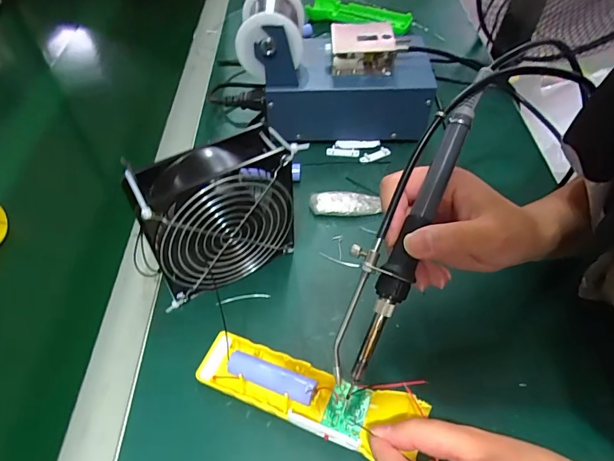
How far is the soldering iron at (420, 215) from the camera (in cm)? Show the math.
Edge pixels: (454, 99), (351, 384)
Real size across the line of sight ~ 18.5 cm
Size in pixels = sqrt((454 - 351)**2 + (384 - 99)**2) = 303 px
Focal length ~ 410 px
Depth = focal length * real size / size in pixels = 410 * 18.5 / 303 = 25.0 cm
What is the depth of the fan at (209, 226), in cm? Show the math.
Edge pixels: (132, 207), (296, 148)
Real size across the line of sight ~ 14.5 cm
Size in pixels = sqrt((296 - 132)**2 + (207 - 148)**2) = 174 px
Depth = focal length * real size / size in pixels = 410 * 14.5 / 174 = 34.2 cm
